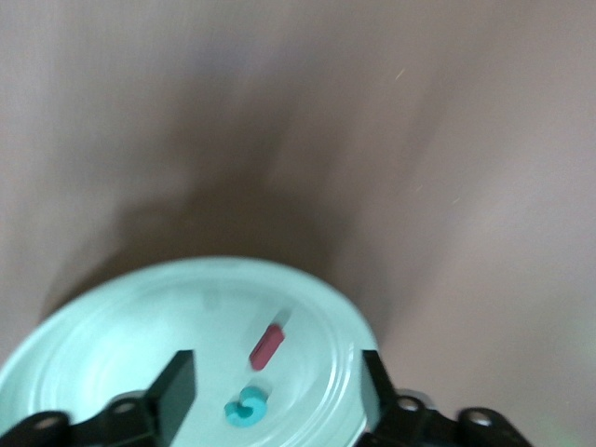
For the green plate seen at [112, 317], what's the left/right correction for the gripper? A rough figure will do.
Answer:
left by 81 mm
